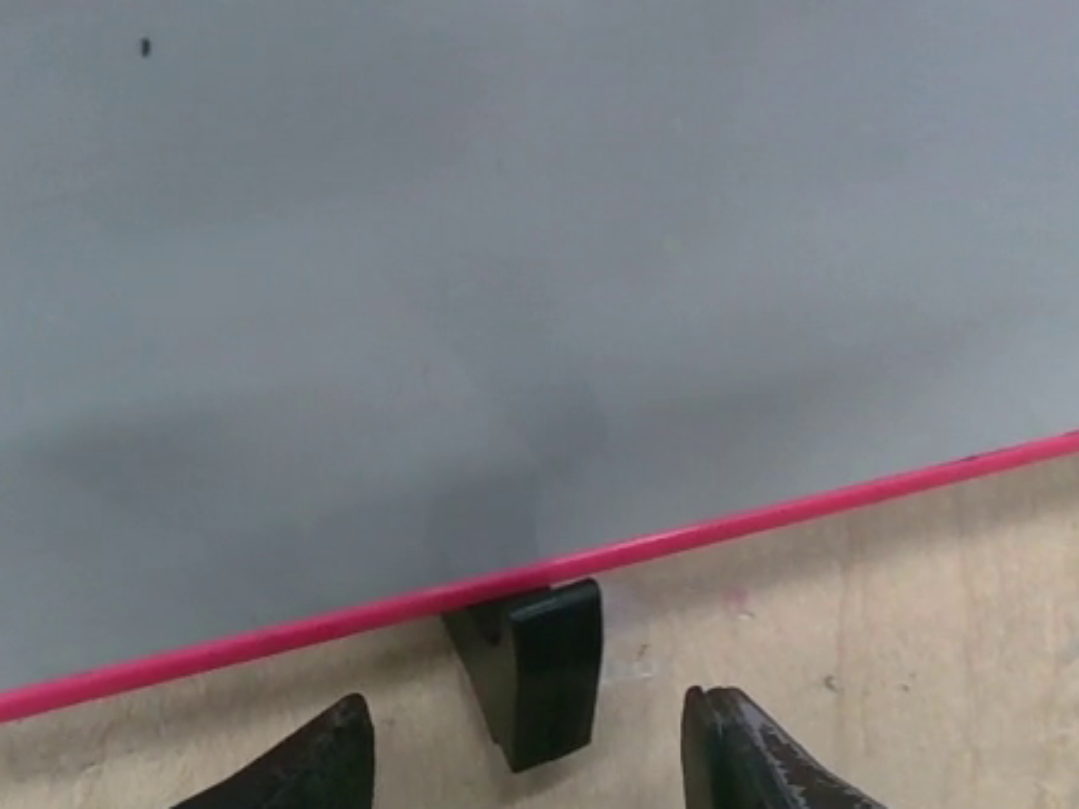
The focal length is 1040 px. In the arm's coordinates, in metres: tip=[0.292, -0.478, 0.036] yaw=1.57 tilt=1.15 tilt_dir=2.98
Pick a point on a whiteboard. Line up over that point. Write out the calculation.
Whiteboard: pixel (175, 298)
Spot straight below the gripper: (544, 707)
Error right in the picture ≈ -0.051 m
Error up in the picture ≈ 0.028 m
Picture right, in the arm's axes = (cos(yaw), sin(yaw)) = (cos(1.57), sin(1.57)) = (0.001, 1.000)
Picture up, in the arm's axes = (-sin(yaw), cos(yaw)) = (-1.000, 0.001)
Move = error right * picture right + error up * picture up = -0.051 * (0.001, 1.000) + 0.028 * (-1.000, 0.001) = (-0.028, -0.051) m
Goal = tip + move = (0.292, -0.478) + (-0.028, -0.051) = (0.264, -0.529) m
Length of the move = sqrt((-0.028)^2 + (-0.051)^2) = 0.058 m
Lined up before the move (within 0.02 m)? 0.058 >= 0.02, so no
